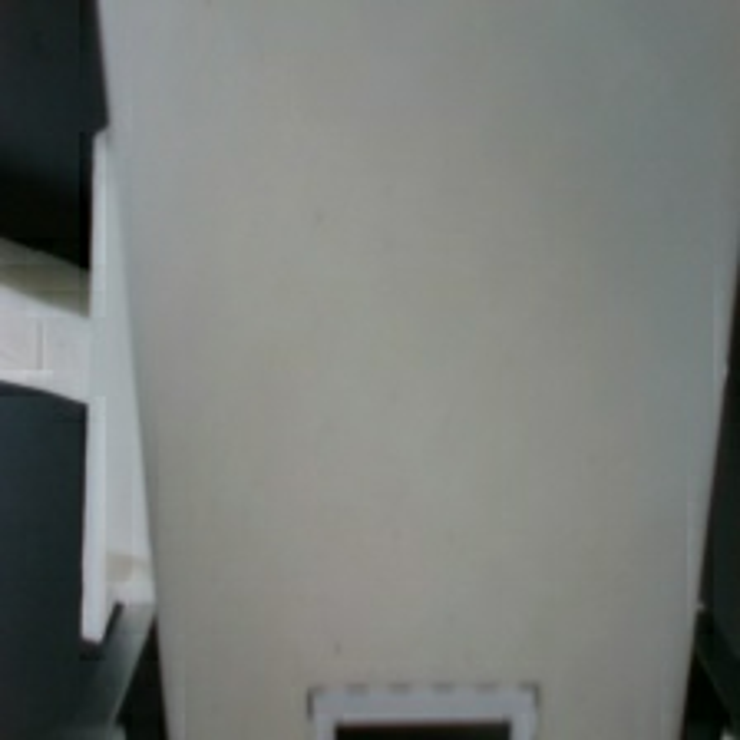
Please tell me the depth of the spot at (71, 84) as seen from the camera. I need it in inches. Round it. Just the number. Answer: 8
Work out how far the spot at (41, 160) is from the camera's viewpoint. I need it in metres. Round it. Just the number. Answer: 0.21
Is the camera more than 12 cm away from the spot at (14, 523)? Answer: yep
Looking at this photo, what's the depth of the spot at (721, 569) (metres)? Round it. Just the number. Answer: 0.27
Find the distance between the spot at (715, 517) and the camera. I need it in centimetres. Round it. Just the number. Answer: 27
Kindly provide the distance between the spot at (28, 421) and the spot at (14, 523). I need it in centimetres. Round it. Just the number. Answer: 3
